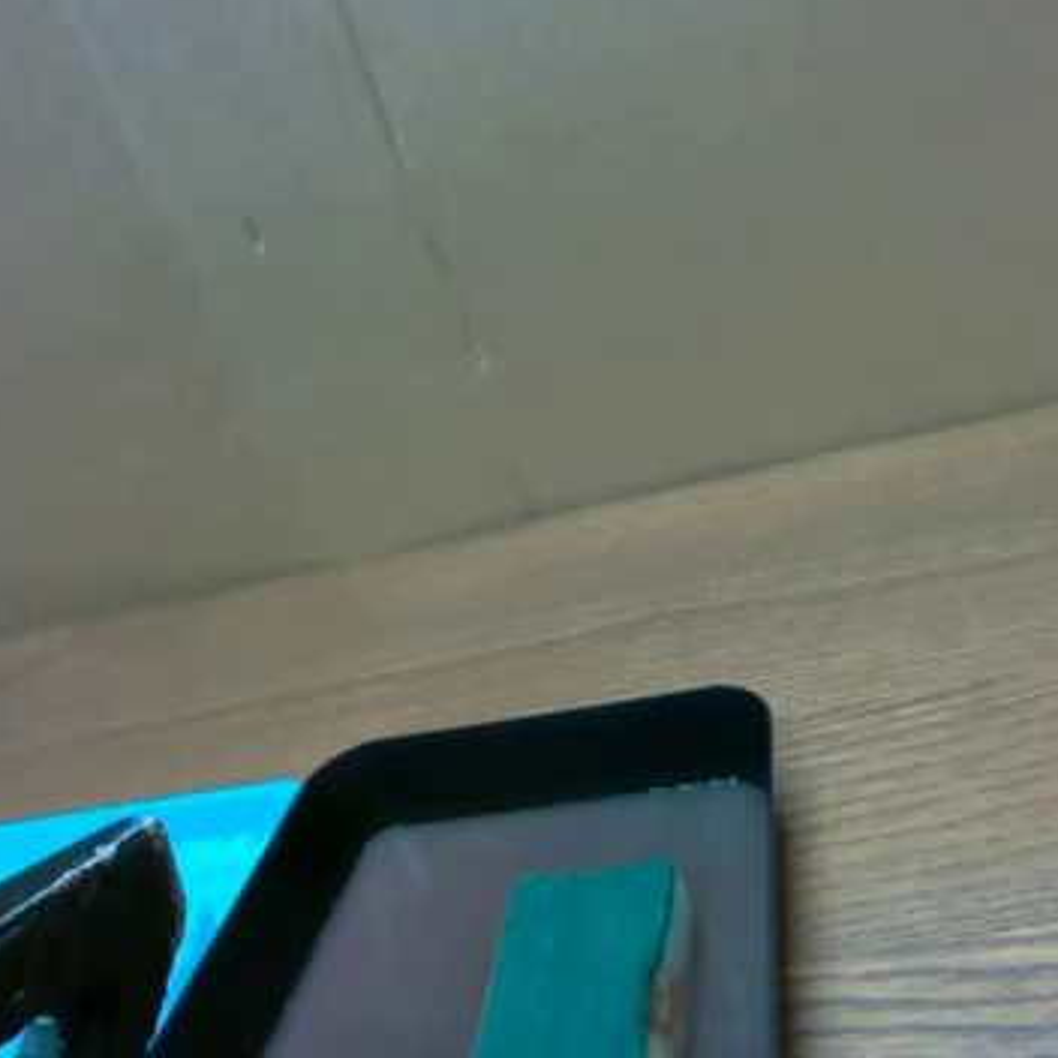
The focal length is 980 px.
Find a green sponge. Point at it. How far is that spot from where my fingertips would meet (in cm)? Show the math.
Where the fingertips would meet: pixel (638, 871), depth ≈ 9.5 cm
Green sponge: pixel (593, 954), depth ≈ 28.9 cm
Forward = object depth − fingertip depth = 28.9 − 9.5 = 19.4 cm
Right of the fingertips ≈ -1.4 cm
Down from the fingertips ≈ 9.6 cm
Total distance = √(forward² + right² + down²) = √(19.4² + (-1.4)² + 9.6²) = 21.7 cm
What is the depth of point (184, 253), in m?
0.589
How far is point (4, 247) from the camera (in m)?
0.595
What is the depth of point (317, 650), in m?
0.574
